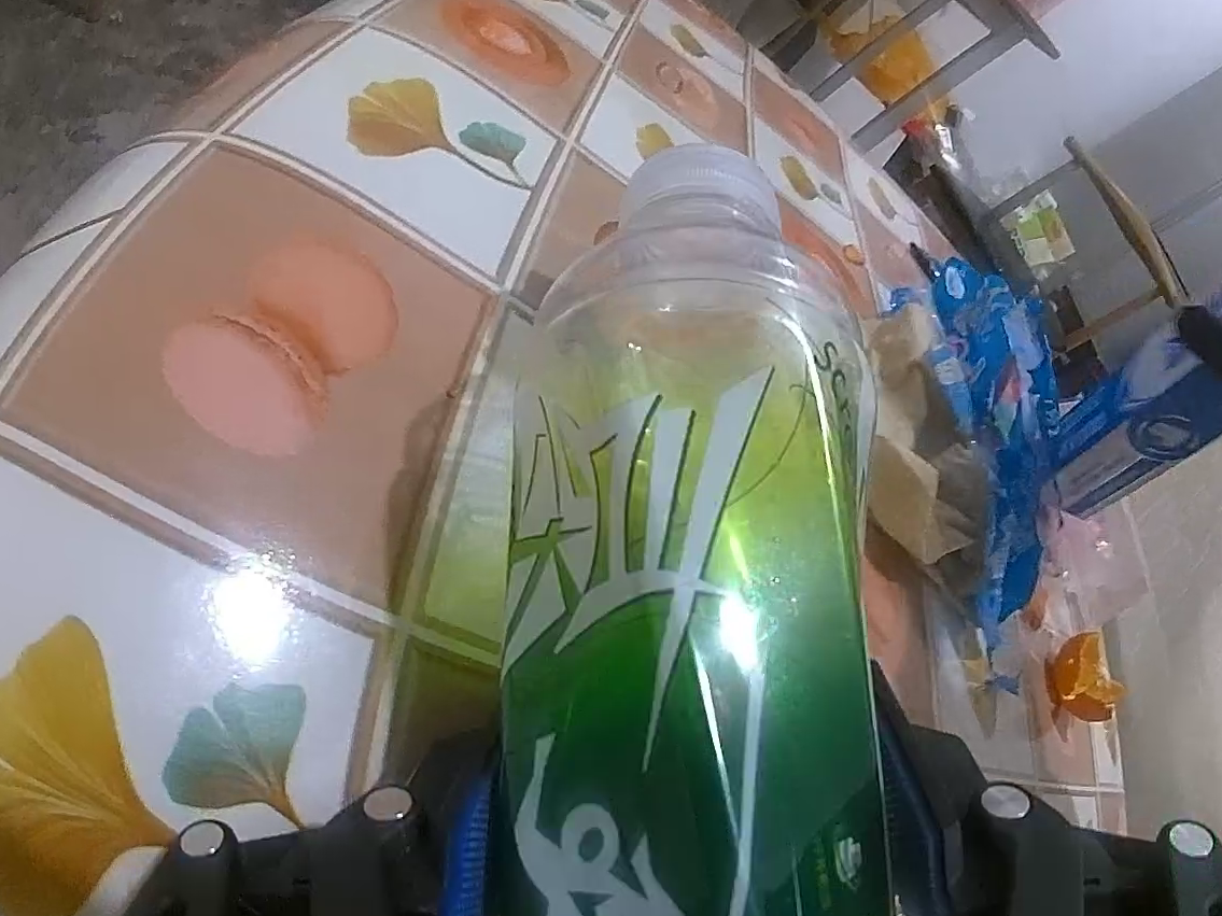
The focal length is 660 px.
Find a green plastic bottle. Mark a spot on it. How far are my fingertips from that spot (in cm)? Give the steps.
Where the fingertips would meet: pixel (697, 689), depth: about 13.1 cm
Green plastic bottle: pixel (697, 692), depth: about 8.0 cm
Ahead = object depth - fingertip depth = 8.0 - 13.1 = -5.1 cm
Right of the fingertips: about 0.0 cm
Down from the fingertips: about -1.3 cm
Total distance = sqrt(ahead^2 + right^2 + down^2) = sqrt((-5.1)^2 + 0.0^2 + (-1.3)^2) = 5.3 cm
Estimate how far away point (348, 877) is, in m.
0.061
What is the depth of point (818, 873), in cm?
7.3
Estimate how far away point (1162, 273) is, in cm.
108.4
